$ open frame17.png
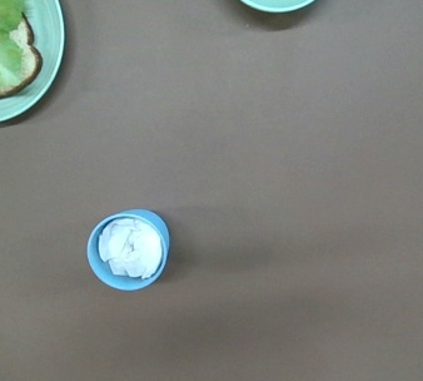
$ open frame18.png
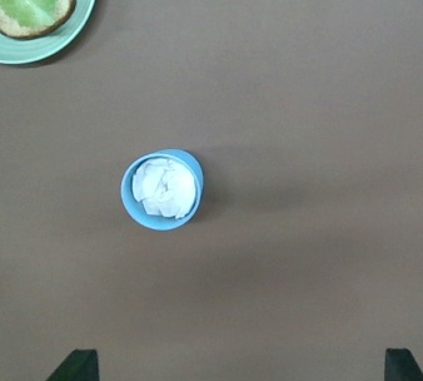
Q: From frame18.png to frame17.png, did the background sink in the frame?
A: yes
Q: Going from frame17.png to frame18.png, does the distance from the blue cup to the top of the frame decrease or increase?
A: decrease
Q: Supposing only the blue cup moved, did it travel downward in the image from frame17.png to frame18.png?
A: no
